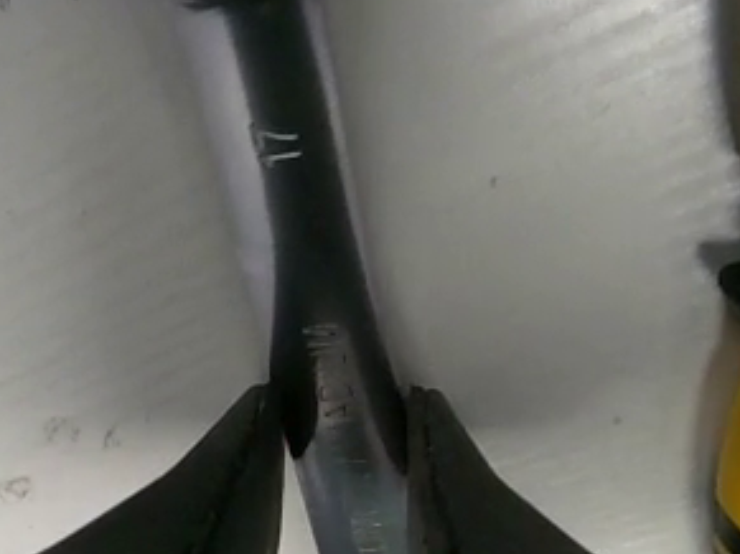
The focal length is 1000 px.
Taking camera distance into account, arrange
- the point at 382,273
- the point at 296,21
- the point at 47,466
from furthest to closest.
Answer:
the point at 47,466, the point at 382,273, the point at 296,21

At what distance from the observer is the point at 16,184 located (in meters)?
0.131

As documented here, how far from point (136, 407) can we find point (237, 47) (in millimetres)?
62

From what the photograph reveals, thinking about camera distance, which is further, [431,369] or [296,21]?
[431,369]

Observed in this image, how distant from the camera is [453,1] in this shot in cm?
11.6

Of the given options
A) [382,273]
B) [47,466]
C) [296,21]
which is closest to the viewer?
[296,21]

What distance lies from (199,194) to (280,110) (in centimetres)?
1.8

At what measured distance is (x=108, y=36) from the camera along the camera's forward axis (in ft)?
0.392

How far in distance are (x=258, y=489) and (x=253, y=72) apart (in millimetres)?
48

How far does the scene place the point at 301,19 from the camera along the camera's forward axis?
0.376ft

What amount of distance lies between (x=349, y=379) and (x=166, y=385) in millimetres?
28

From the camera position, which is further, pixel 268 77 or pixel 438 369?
pixel 438 369

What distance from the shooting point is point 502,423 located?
15.0 cm

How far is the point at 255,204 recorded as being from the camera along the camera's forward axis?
128 mm

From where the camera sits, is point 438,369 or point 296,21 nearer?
point 296,21

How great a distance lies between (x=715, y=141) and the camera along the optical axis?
0.123 m

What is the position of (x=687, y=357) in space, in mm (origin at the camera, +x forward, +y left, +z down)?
(142, -46, 12)

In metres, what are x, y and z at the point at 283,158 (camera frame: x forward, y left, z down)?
(0.123, 0.011, -0.015)

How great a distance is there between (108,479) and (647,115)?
100 mm

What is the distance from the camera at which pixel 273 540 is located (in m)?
0.128

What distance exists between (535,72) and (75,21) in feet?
0.180

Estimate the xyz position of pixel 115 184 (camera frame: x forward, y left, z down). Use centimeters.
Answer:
(13.0, 3.3, -1.2)

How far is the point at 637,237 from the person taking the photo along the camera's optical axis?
13.2cm
